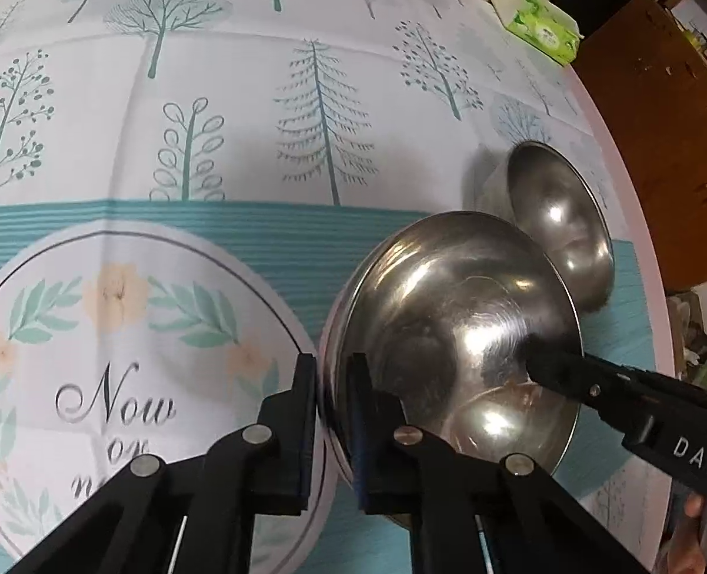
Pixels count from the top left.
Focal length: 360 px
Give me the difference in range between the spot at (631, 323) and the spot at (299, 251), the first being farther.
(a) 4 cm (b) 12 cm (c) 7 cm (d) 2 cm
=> b
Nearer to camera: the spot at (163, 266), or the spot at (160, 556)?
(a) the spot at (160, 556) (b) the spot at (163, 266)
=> a
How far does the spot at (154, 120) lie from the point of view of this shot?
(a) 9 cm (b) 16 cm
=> b
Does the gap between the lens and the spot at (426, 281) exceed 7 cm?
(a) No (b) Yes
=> b
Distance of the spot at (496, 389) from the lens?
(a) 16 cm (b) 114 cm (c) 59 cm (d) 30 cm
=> a
